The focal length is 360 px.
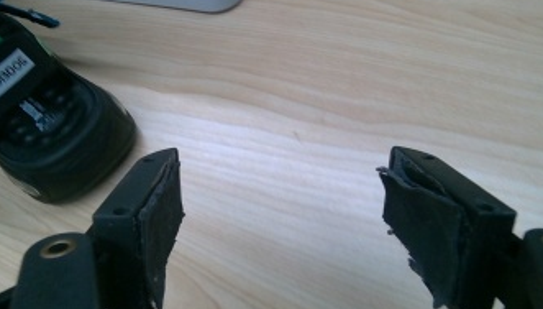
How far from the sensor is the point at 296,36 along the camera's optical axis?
0.251m

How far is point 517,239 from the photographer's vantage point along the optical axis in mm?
70

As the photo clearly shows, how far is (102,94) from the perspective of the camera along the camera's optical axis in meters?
0.200

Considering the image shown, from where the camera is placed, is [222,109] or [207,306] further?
[222,109]

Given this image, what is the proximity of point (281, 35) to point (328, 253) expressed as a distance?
0.516ft

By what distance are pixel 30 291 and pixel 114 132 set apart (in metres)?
0.152

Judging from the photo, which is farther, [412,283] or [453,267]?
[412,283]

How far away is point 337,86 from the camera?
0.223 metres

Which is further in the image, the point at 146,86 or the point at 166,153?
the point at 146,86

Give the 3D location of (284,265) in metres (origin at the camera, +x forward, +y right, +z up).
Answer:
(0.168, 0.006, -0.051)

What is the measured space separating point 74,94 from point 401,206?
18.5 cm

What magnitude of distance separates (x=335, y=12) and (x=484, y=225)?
8.89 inches

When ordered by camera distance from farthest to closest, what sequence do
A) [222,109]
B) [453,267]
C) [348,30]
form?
[348,30] > [222,109] > [453,267]

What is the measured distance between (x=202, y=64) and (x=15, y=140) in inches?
4.78

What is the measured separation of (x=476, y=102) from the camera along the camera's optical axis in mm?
206

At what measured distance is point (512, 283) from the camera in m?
0.068

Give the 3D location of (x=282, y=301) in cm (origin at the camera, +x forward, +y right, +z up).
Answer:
(16.0, 0.5, -6.5)

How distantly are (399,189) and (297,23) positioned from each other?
19.5 cm

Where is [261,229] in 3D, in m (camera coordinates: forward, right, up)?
(0.178, -0.005, -0.037)

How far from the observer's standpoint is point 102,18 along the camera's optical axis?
0.287 m

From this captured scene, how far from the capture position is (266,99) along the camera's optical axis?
22.3 centimetres

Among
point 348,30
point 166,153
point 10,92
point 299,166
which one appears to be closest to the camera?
point 166,153

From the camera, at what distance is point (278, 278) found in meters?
0.165
